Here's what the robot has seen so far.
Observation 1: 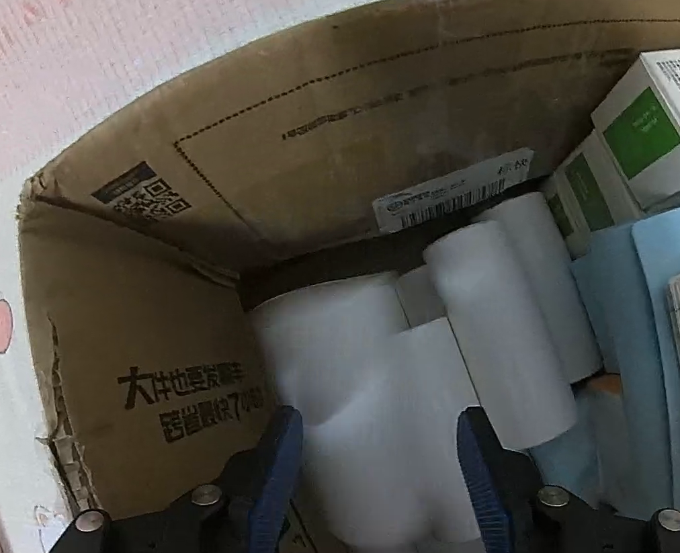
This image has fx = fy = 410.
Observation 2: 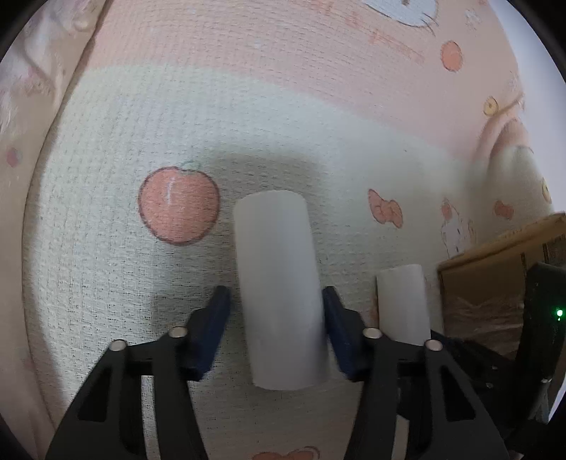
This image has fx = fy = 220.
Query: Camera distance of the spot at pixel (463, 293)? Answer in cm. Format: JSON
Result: {"value_cm": 18.5}
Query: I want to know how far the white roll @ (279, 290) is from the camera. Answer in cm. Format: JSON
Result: {"value_cm": 9.7}
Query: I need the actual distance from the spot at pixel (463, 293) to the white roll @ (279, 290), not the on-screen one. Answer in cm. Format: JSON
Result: {"value_cm": 24.0}
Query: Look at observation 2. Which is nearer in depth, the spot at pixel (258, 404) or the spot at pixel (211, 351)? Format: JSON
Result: {"value": "spot at pixel (211, 351)"}
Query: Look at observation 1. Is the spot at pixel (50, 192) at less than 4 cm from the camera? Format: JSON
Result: {"value": false}
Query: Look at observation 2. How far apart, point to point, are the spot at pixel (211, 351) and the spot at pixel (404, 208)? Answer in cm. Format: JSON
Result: {"value_cm": 25.2}
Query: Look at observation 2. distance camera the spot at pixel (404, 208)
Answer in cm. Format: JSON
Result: {"value_cm": 23.4}
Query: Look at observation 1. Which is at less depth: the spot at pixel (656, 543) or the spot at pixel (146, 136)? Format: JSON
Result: {"value": "spot at pixel (656, 543)"}
